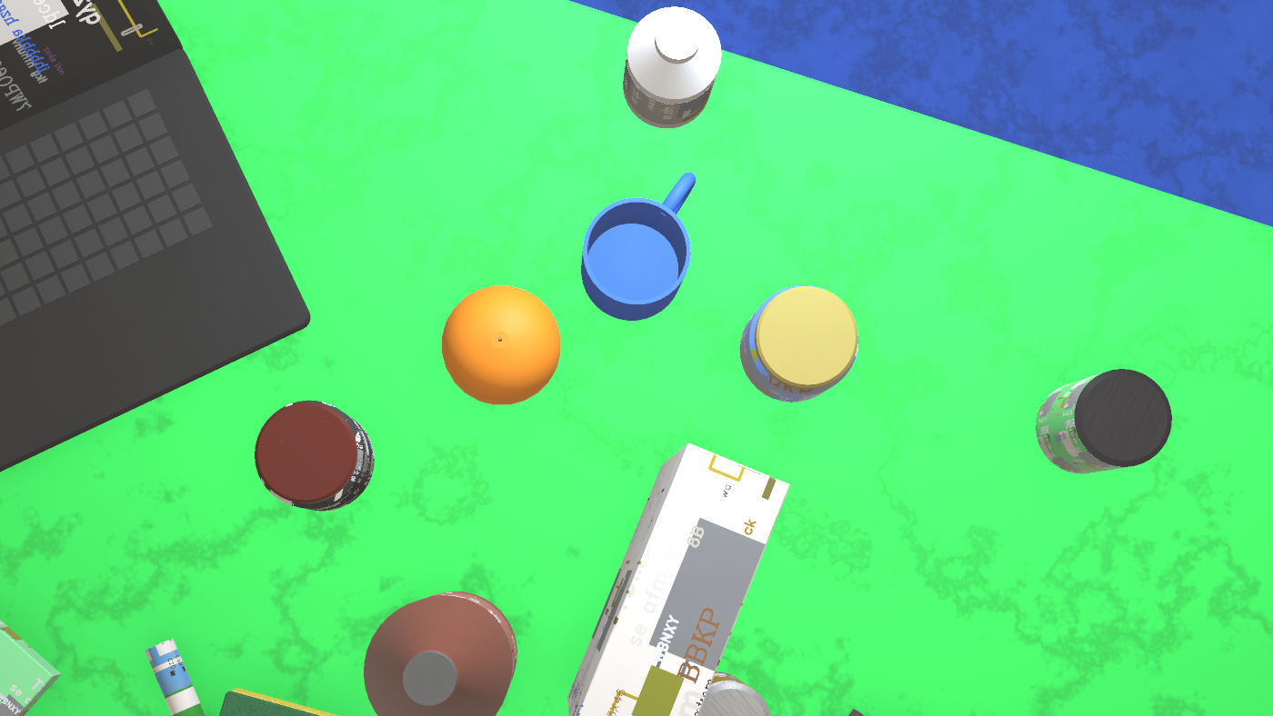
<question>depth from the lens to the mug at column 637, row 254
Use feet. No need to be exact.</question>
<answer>5</answer>
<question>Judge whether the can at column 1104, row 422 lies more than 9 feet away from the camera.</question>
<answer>no</answer>
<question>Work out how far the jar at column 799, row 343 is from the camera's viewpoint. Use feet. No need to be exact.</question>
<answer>5</answer>
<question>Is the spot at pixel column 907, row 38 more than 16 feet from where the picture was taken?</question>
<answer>no</answer>
